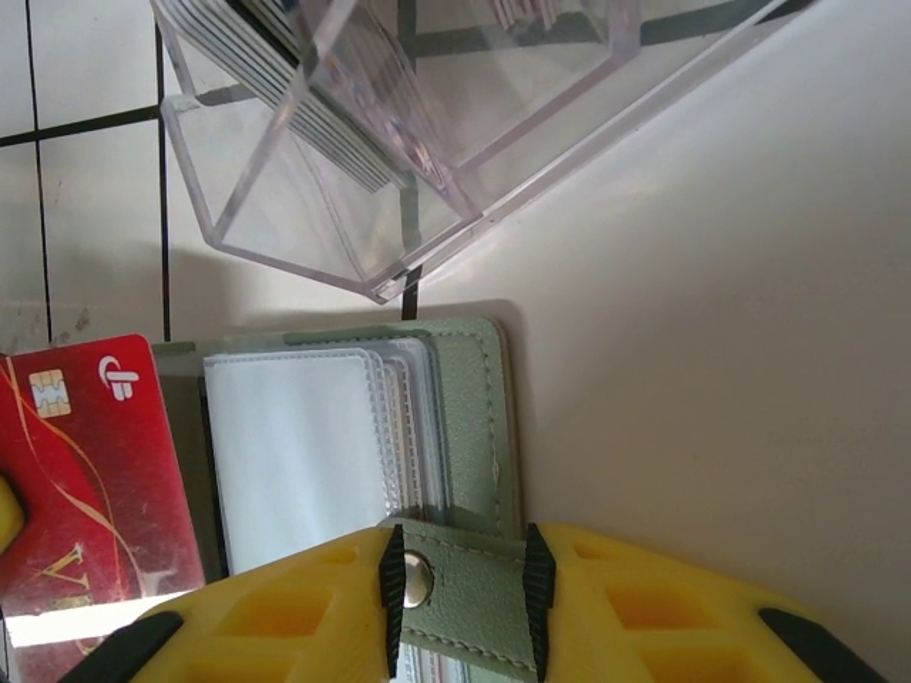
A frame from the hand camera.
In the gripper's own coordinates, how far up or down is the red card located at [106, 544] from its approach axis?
3.0 cm down

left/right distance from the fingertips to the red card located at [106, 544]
8.6 cm to the left

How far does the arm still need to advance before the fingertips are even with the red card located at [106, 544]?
approximately 3.1 cm

